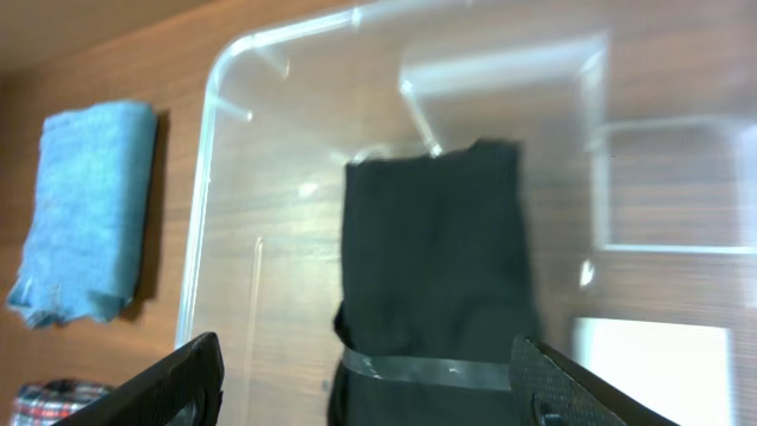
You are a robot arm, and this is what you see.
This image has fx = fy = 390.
Hand frame: the plaid cloth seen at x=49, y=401's up/down offset from the tool axis? Reply in plain English.
Answer: The plaid cloth is 9.6 inches down.
Looking down the gripper's axis, how far ahead of the tips is the plaid cloth? Reply in plain English.
Answer: Approximately 7.1 inches.
Need the left-right offset of the black garment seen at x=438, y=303 wrt the fingertips. Reply in plain English.
Answer: Looks like 1.3 inches right.
Still short of the black garment after the jaws advance 1.5 inches straight ahead? Yes or no?
Answer: Yes
